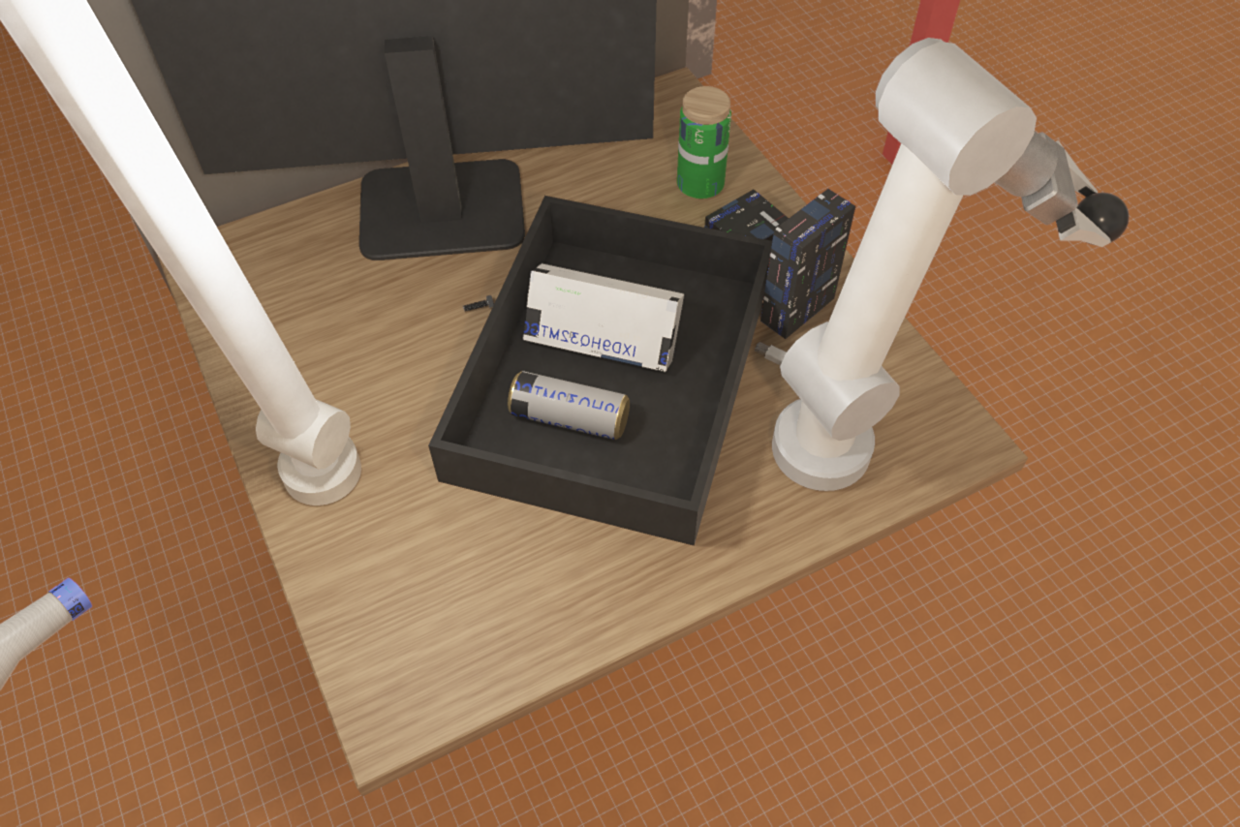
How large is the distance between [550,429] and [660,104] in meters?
0.601

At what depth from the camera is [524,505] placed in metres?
1.227

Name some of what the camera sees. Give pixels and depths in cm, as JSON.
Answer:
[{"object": "can", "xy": [569, 405], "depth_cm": 124.2}, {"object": "monitor", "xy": [407, 98], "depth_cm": 130.0}]

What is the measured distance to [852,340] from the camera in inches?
42.02

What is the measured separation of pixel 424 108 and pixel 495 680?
67.8 centimetres

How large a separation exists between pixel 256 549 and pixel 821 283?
127.6 cm

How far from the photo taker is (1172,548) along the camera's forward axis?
2.079 m

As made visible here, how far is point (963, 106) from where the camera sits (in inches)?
33.78

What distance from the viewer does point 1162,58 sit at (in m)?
2.922

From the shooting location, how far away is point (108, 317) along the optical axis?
7.951 feet

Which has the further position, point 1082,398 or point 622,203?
point 1082,398

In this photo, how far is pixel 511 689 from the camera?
3.620 feet

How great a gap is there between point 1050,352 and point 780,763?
1099 mm

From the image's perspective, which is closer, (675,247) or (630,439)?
(630,439)

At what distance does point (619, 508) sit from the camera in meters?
1.177

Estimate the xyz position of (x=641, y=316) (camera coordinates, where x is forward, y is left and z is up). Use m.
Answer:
(1.286, -0.026, 0.114)

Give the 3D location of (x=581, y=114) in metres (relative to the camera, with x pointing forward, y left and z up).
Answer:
(1.382, 0.048, 0.378)

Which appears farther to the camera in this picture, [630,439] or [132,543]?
[132,543]
